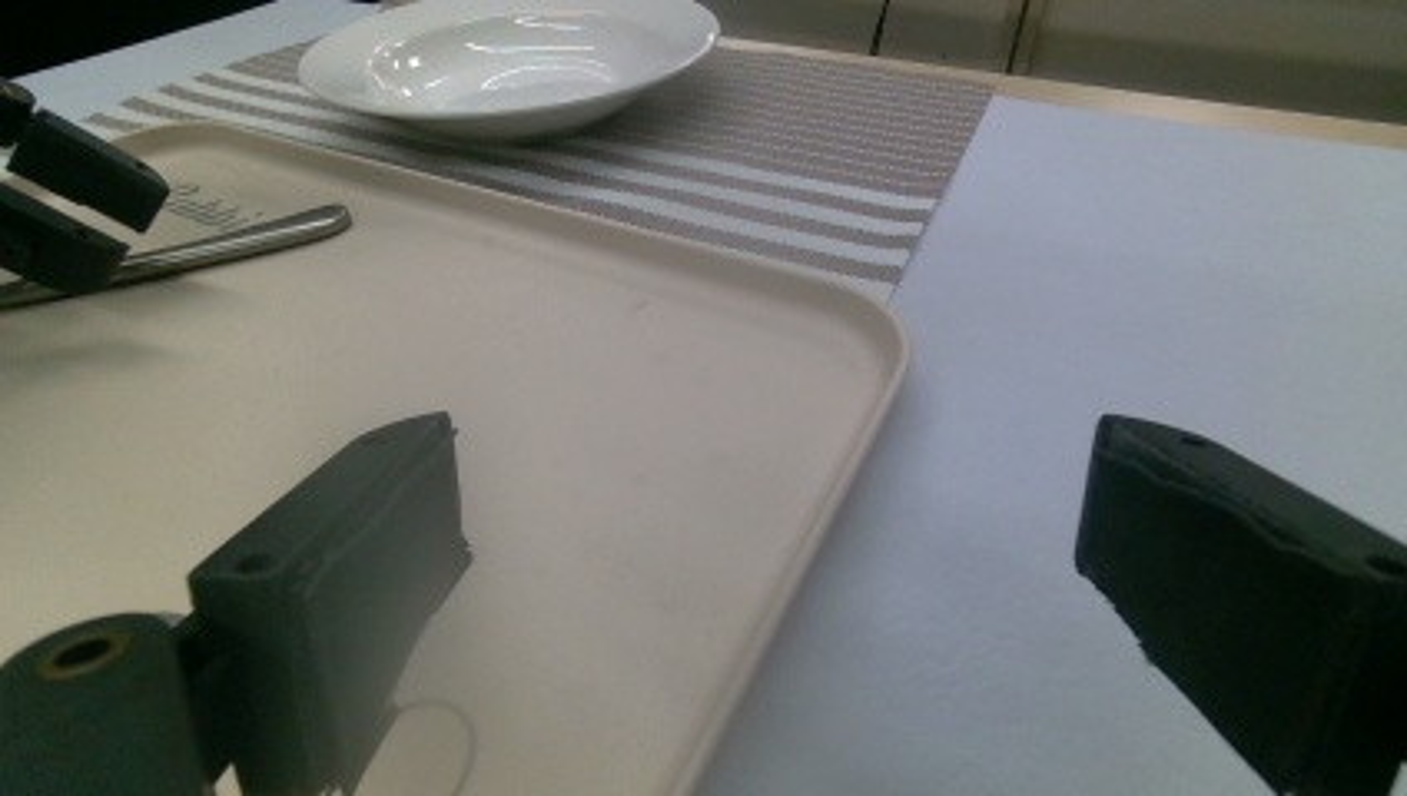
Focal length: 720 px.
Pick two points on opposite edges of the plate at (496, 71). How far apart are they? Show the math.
Actual size ≈ 18.6 cm
Opposite edges: (300, 69), (685, 69)
Size in the image = 685 - 300 = 385 px
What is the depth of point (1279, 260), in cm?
25.6
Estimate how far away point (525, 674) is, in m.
0.149
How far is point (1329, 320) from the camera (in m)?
0.230
